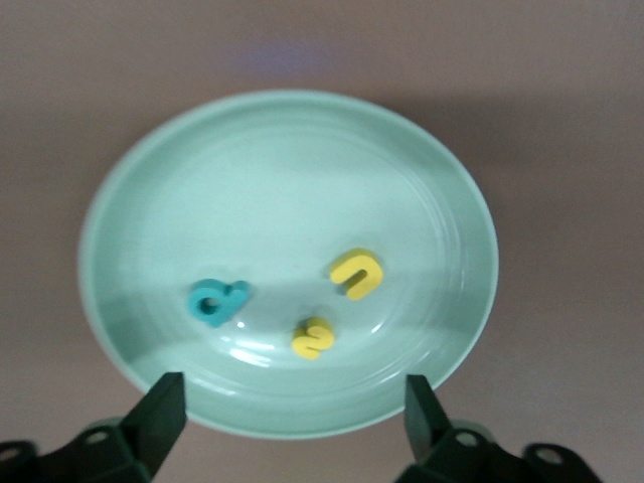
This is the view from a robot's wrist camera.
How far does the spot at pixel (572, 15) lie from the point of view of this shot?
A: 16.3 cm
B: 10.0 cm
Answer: A
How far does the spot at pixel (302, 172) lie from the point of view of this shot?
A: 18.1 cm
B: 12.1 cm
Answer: A
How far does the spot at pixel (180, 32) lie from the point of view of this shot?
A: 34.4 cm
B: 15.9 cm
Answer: B
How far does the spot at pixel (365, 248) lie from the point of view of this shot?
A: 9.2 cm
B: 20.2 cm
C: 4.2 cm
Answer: B
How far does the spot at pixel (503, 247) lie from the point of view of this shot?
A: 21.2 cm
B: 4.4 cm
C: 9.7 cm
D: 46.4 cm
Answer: A
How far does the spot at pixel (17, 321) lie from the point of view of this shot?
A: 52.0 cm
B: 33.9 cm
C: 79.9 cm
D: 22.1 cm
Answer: D
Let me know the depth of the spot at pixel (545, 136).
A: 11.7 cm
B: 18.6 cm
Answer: B
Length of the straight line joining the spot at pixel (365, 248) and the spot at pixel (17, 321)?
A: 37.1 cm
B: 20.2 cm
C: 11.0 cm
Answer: B
